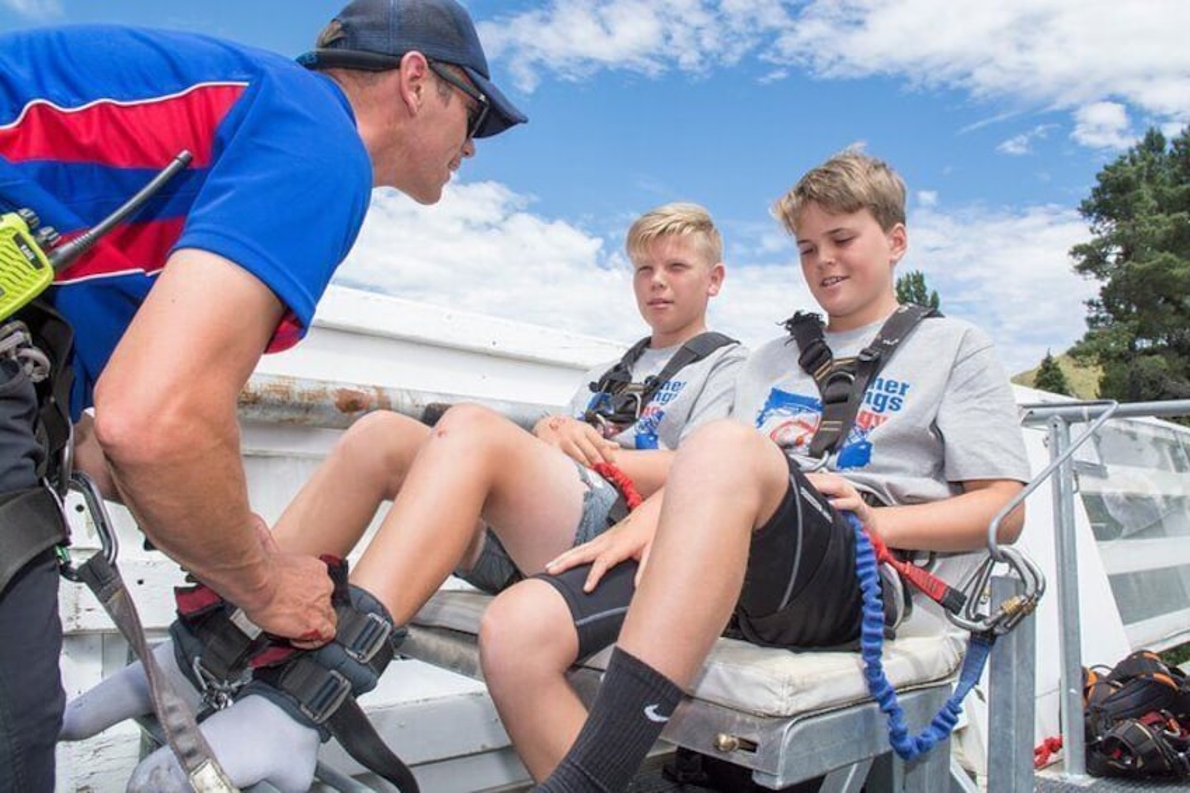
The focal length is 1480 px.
Could you tell me the width of the metal carabiner located at (97, 520)?
Answer:
0.06 meters
How long is it, the metal carabiner located at (97, 520)?
Answer:
0.11 meters
camera to the sunglasses on cap distance pls
Answer:
1.81 meters
